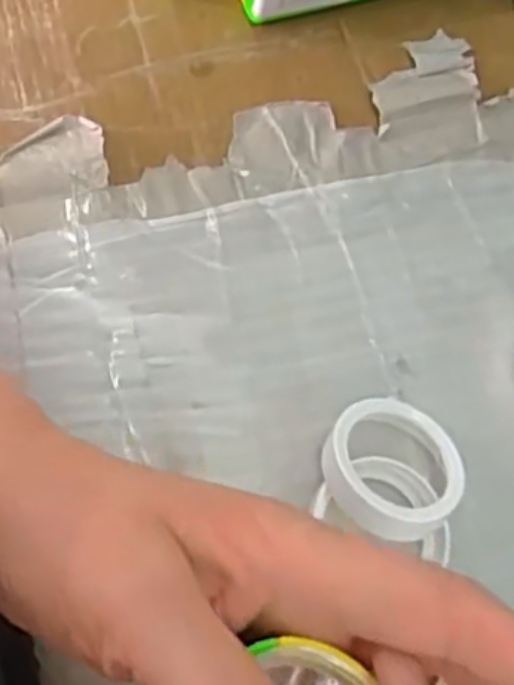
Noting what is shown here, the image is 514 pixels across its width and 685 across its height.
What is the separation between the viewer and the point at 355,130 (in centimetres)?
41.0

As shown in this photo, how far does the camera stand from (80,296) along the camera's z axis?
0.366 m

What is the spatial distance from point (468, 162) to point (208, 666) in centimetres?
28.8

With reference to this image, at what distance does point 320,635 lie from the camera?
22.2 centimetres

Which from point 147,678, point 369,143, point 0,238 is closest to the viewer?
point 147,678

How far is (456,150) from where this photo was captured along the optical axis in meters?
0.413

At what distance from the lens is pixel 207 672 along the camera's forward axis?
0.628 feet

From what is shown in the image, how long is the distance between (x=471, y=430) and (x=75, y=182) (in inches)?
7.84

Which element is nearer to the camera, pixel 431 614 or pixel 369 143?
pixel 431 614

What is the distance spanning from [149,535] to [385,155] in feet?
0.835

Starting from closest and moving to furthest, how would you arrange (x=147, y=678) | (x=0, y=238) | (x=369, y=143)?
(x=147, y=678) < (x=0, y=238) < (x=369, y=143)

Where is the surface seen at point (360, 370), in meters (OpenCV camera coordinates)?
(0.043, 0.010, 0.382)

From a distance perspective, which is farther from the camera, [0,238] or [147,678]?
[0,238]

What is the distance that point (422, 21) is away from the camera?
0.430 meters

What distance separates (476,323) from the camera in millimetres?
391

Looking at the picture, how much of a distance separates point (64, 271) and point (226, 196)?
0.268 feet

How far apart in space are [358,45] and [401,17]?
29mm

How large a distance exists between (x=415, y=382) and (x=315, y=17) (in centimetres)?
18.7

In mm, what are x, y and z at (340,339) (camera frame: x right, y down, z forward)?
(36, -3, 384)

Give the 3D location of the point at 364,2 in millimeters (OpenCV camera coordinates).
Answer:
(56, -173, 427)

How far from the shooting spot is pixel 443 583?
0.688ft

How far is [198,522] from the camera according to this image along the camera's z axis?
216 mm

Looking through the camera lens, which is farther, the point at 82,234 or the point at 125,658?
the point at 82,234
